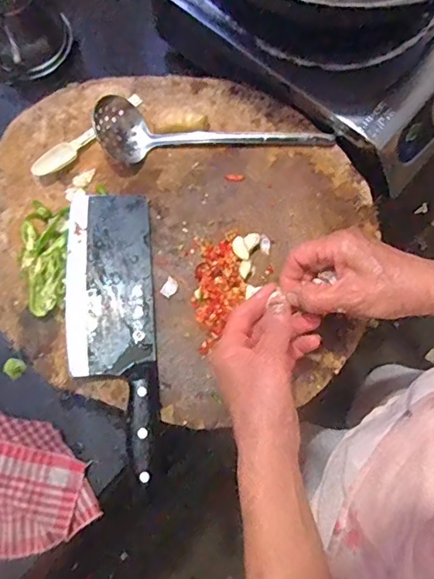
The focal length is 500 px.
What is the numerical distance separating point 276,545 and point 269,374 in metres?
0.112

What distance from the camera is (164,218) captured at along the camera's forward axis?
1.713 feet

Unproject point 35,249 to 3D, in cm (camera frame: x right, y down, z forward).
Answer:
(-18.1, -4.1, 50.3)

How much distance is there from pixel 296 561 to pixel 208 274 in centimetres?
25.7

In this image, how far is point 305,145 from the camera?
536 mm

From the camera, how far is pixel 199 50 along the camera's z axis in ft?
1.923

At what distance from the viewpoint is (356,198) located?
521 millimetres

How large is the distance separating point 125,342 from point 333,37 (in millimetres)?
360

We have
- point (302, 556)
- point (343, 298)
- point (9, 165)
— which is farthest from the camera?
point (9, 165)

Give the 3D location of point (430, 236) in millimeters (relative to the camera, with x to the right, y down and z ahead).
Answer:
(585, -147, 1352)

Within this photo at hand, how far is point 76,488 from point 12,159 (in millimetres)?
355

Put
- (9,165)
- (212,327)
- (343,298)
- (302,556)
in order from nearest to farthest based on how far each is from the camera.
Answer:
1. (302,556)
2. (343,298)
3. (212,327)
4. (9,165)

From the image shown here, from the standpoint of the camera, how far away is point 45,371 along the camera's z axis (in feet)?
1.629

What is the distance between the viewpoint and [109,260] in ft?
1.644

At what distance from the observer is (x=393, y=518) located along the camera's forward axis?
36.6 centimetres

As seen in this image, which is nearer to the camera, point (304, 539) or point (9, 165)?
point (304, 539)

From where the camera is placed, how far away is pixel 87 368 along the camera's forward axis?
18.76 inches

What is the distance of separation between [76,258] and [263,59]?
287 mm

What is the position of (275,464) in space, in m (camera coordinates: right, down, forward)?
(0.041, 0.121, 0.353)

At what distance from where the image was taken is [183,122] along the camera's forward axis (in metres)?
0.523

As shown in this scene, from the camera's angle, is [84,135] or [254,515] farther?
[84,135]

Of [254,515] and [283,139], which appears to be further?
[283,139]

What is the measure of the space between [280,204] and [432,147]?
0.194 metres
